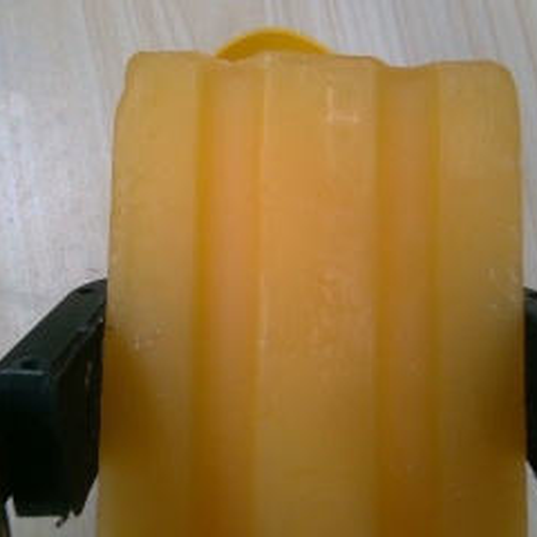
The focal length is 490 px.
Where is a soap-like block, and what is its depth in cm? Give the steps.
Pixel: (312, 363)
Opposite edges: (110, 295), (522, 295)
Size in pixels = 522 - 110 = 412 px
True size: about 6.5 cm
Distance from the camera = focal length * true size / size in pixels = 490 * 6.5 / 412 = 7.7 cm
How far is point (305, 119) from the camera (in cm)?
7.7
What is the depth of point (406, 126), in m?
0.079
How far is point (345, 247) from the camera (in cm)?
7.6
